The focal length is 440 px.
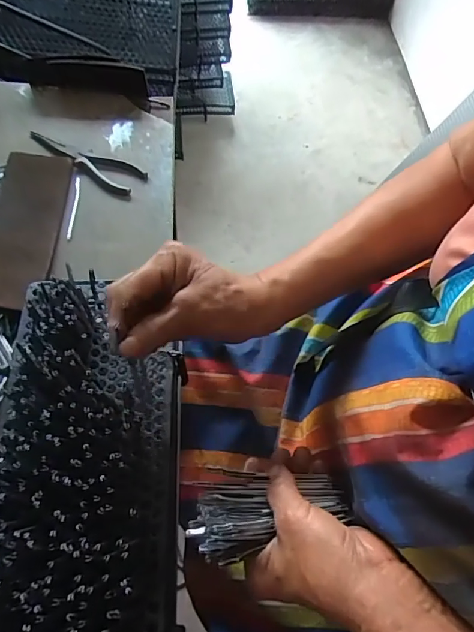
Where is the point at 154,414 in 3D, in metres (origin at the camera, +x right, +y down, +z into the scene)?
(-0.071, 0.084, 0.372)

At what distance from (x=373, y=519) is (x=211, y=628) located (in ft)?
0.839

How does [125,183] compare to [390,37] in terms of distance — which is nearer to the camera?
[125,183]

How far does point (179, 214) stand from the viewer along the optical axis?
1.240 metres

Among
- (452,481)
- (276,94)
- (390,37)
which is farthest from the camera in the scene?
(390,37)

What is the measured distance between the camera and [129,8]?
2.412ft

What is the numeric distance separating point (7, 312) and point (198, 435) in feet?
0.845

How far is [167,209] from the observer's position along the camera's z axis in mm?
599

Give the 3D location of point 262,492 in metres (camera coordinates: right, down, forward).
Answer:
(0.019, 0.132, 0.326)

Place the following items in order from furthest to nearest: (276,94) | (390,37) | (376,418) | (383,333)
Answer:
(390,37), (276,94), (383,333), (376,418)

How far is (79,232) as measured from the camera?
559mm

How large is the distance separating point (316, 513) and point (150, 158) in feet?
1.755

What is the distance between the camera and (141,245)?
565 millimetres

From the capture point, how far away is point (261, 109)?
1.504 meters

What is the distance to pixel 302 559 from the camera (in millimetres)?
264

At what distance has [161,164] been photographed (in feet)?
2.084

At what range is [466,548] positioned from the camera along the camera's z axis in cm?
23.4

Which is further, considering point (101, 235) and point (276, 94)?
point (276, 94)

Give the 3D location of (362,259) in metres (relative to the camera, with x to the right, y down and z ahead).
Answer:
(0.098, -0.044, 0.341)

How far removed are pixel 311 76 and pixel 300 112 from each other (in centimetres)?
20.5

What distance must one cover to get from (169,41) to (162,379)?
630 millimetres

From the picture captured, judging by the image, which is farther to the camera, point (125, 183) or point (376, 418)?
point (125, 183)

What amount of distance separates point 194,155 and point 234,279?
3.883 ft
